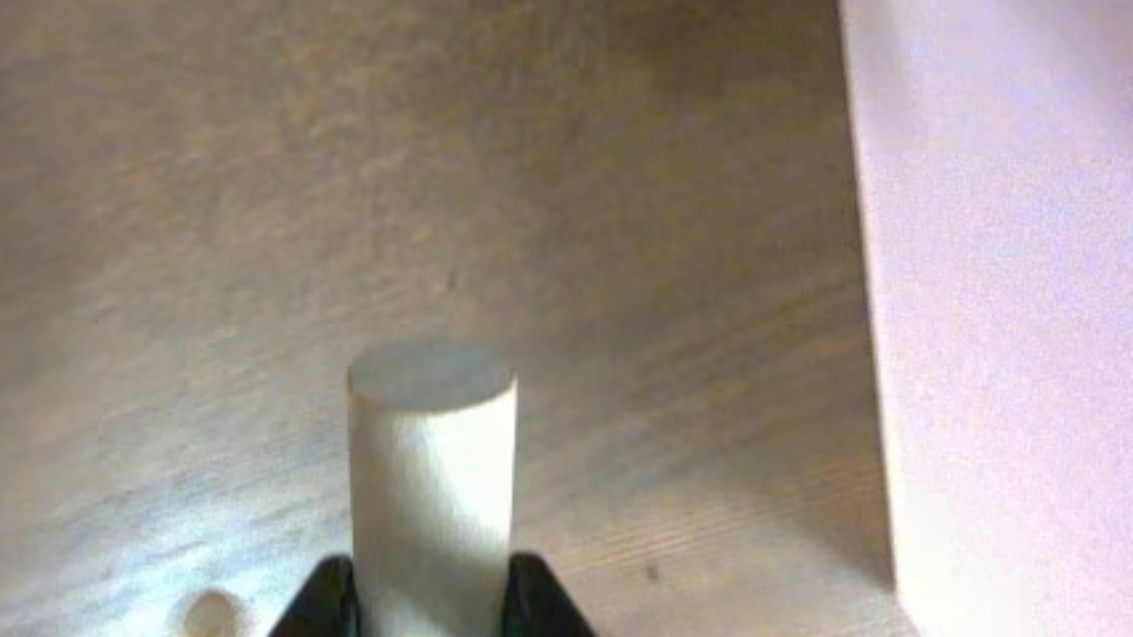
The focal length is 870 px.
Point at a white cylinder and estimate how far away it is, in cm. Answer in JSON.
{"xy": [428, 383], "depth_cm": 7.8}
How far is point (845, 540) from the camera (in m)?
0.21
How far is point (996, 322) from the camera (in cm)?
19.0
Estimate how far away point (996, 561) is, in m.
0.21
